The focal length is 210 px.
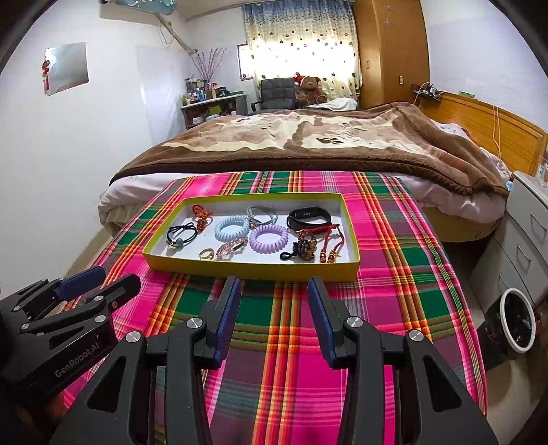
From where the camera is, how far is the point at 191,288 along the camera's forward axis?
0.790 feet

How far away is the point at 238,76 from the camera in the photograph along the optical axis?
7.138 feet

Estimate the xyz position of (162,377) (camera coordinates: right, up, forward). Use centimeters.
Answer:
(-10.9, -14.6, 14.9)

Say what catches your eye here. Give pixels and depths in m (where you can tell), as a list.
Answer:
- cloth (404,267): 0.230 m
- blue coil (232,228): 0.327 m
- bead bracelet (305,250)
- bed (308,137): 0.971 m
- tray (253,269): 0.229 m
- black band (310,217)

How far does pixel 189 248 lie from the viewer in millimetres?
297

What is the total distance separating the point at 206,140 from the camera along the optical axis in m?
0.929

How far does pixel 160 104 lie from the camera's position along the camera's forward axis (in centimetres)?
170.0

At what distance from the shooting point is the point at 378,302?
0.202m

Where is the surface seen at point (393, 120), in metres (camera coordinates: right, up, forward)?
(0.913, 0.828, 1.244)

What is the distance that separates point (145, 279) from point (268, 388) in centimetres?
22.0

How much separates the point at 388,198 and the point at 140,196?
748mm

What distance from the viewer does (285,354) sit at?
0.561 feet

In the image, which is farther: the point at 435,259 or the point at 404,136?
the point at 404,136

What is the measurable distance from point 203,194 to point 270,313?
31.9cm

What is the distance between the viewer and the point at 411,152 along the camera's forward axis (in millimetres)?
755

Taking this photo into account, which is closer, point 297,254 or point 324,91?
point 297,254

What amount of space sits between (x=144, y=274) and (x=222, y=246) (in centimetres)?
12.7

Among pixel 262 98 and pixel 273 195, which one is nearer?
pixel 273 195
